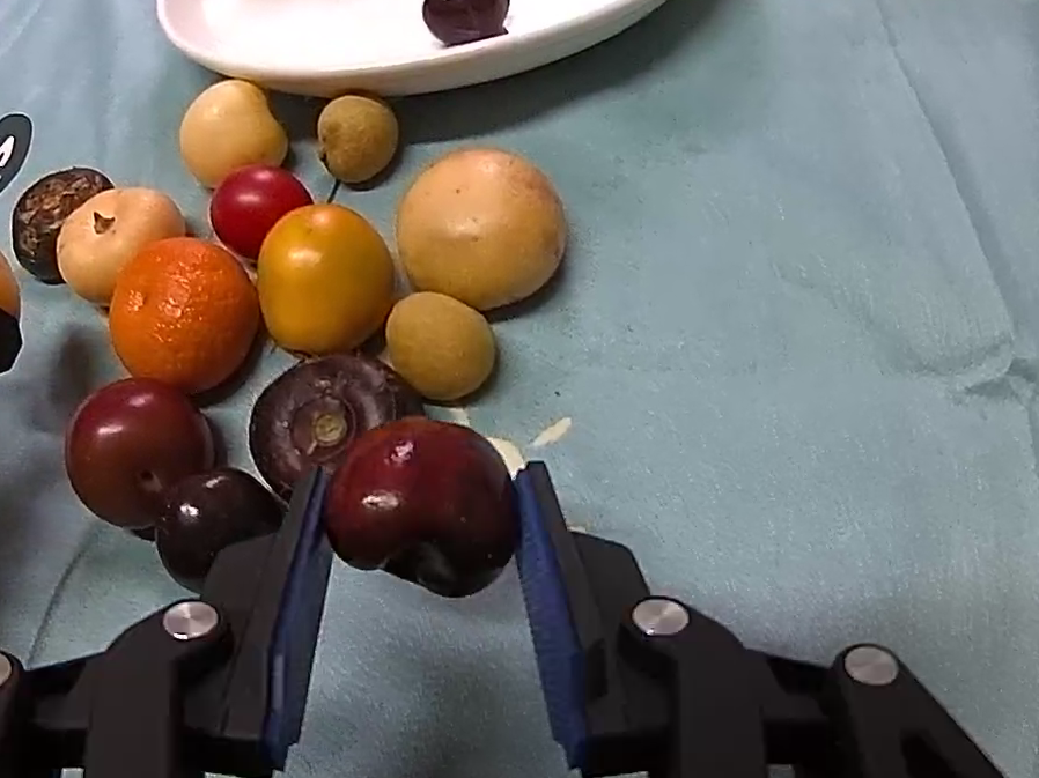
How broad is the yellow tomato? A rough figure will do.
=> 4 cm
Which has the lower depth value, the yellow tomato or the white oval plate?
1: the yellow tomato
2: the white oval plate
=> 1: the yellow tomato
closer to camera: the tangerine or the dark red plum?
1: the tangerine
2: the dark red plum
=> 2: the dark red plum
